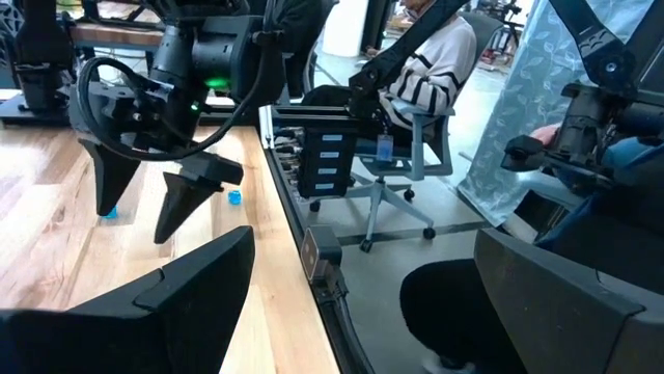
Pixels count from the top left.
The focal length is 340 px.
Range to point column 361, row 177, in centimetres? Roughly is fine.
207

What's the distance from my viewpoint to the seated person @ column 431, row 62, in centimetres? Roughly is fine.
139

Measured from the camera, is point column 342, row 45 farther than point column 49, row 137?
Yes

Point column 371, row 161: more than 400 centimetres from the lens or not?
No

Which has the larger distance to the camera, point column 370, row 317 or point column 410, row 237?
point column 410, row 237

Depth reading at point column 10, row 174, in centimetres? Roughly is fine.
46

